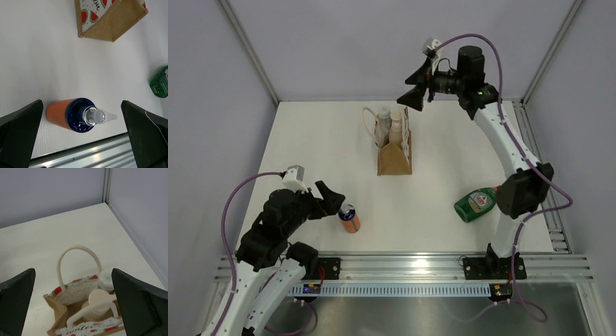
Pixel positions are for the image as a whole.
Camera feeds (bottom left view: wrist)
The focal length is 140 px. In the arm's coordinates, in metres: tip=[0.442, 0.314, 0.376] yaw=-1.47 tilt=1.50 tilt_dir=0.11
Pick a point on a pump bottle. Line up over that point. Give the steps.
Pump bottle: pixel (99, 302)
Where the gripper would land: (80, 324)
Offset right in the image ~ 0.044 m
Offset up in the image ~ 0.010 m
Image right, in the arm's axes = (cos(yaw), sin(yaw)) = (cos(-1.47), sin(-1.47)) = (0.101, -0.995)
Image up, in the arm's axes = (-sin(yaw), cos(yaw)) = (0.995, 0.101)
Move = offset right * image right + offset up * image up = 0.044 * (0.101, -0.995) + 0.010 * (0.995, 0.101) = (0.014, -0.043) m
Goal = tip + move = (0.442, 0.314) + (0.014, -0.043) = (0.456, 0.271) m
Distance to move = sqrt(0.014**2 + (-0.043)**2) = 0.045 m
Lined up already (within 0.02 m)? 0.045 >= 0.02, so no
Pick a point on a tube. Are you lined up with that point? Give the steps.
Tube: pixel (105, 279)
Where the gripper would land: (80, 324)
Offset right in the image ~ 0.067 m
Offset up in the image ~ 0.069 m
Image right, in the arm's axes = (cos(yaw), sin(yaw)) = (cos(-1.47), sin(-1.47)) = (0.101, -0.995)
Image up, in the arm's axes = (-sin(yaw), cos(yaw)) = (0.995, 0.101)
Move = offset right * image right + offset up * image up = 0.067 * (0.101, -0.995) + 0.069 * (0.995, 0.101) = (0.075, -0.060) m
Goal = tip + move = (0.442, 0.314) + (0.075, -0.060) = (0.517, 0.254) m
Distance to move = sqrt(0.075**2 + (-0.060)**2) = 0.096 m
Lined up (within 0.02 m)? 0.096 >= 0.02, so no
